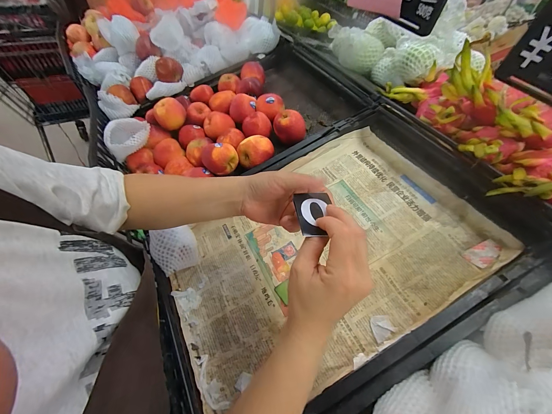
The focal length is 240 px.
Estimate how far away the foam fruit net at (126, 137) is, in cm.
56.6
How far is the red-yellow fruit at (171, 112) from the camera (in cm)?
61.9
